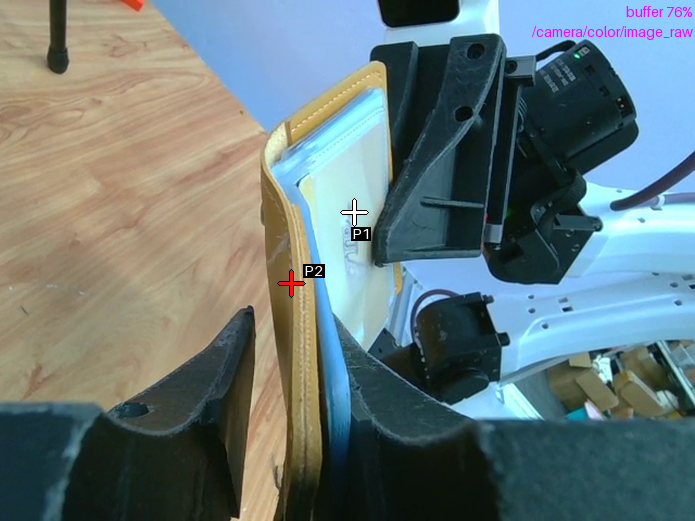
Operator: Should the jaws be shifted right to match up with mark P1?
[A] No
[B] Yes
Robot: [B]
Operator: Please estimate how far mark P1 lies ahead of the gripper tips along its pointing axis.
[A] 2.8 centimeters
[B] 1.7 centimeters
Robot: [A]
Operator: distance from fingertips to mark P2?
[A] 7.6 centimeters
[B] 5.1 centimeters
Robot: [B]
